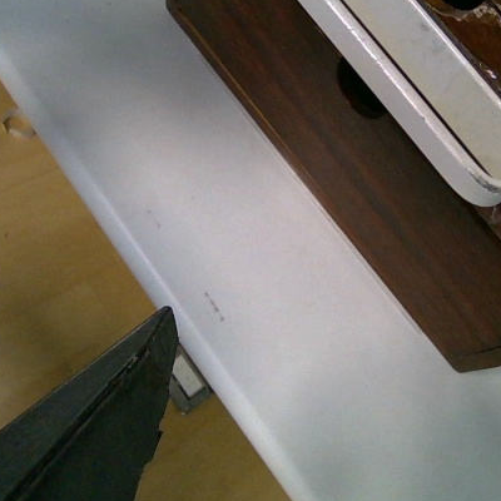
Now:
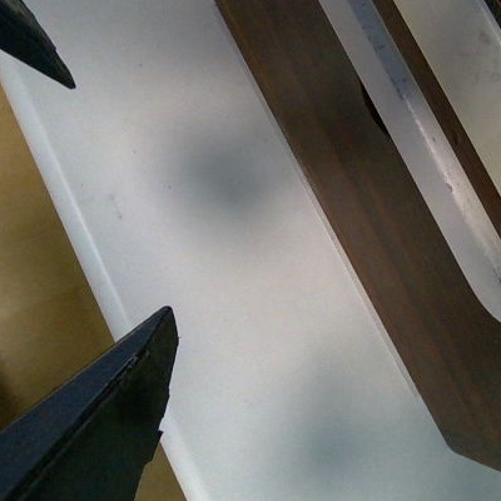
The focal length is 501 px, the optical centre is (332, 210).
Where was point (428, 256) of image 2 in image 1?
[411, 201]
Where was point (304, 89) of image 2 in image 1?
[292, 102]
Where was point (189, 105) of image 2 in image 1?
[196, 134]
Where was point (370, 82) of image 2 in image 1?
[358, 65]
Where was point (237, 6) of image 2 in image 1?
[223, 51]
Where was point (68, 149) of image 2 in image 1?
[107, 180]
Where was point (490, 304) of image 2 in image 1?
[462, 191]
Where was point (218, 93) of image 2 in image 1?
[217, 121]
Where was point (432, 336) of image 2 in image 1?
[425, 270]
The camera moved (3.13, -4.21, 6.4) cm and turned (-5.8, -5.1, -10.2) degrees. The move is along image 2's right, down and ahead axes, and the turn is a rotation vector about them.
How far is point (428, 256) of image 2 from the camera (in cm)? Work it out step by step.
In image 1: (411, 201)
Lens distortion: small
Corrected for the turn = (411, 201) rotated by (5.8, 5.1, 10.2) degrees = (463, 168)
Shift in y = 168 − 256 = -88 px
Pixels from centre = 168 − 210 = -42 px
Depth = (focal length × move down − pixels from centre × move ahead) ÷ shift = (501 × (-4.21) − (-42) × 6.4) ÷ (-88) = (-2109.21 − (-268.8)) ÷ (-88) = -1840.41 ÷ (-88) = 20.9 cm
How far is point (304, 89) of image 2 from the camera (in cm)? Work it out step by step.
In image 1: (292, 102)
Lens distortion: small
Corrected for the turn = (292, 102) rotated by (5.8, 5.1, 10.2) degrees = (361, 46)
Shift in x = 361 − 304 = 57 px
Pixels from centre = 361 − 332 = 29 px
Depth = (focal length × move right − pixels from centre × move ahead) ÷ shift = (501 × 3.13 − 29 × 6.4) ÷ 57 = (1568.13 − 185.6) ÷ 57 = 1382.53 ÷ 57 = 24.3 cm
